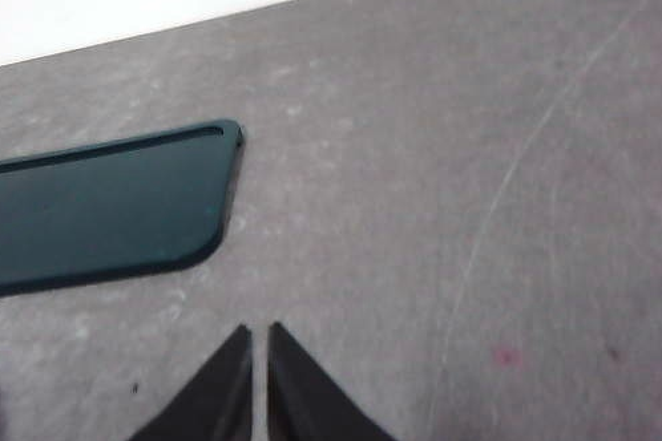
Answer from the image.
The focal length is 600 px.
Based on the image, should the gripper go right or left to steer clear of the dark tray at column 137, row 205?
right
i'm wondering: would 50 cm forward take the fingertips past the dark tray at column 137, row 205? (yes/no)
yes
